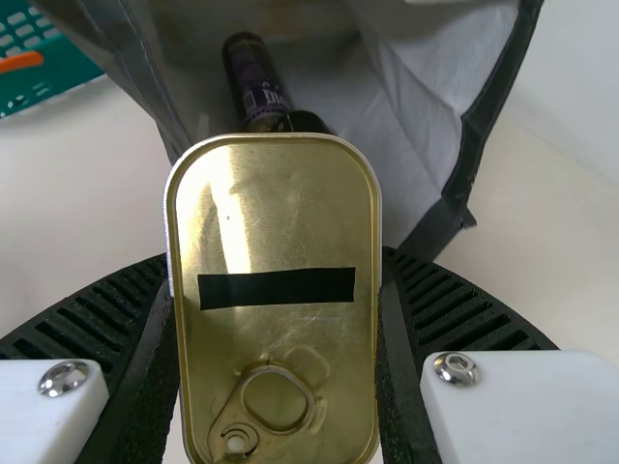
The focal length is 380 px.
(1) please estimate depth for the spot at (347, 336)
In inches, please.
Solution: 4.0 in
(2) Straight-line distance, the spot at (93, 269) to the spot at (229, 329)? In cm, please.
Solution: 30.5 cm
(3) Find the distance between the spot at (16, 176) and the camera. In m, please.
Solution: 0.409 m
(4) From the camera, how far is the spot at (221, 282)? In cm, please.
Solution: 9.7 cm
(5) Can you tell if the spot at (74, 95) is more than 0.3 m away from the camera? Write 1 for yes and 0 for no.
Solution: 1
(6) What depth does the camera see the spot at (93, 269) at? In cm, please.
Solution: 34.6 cm
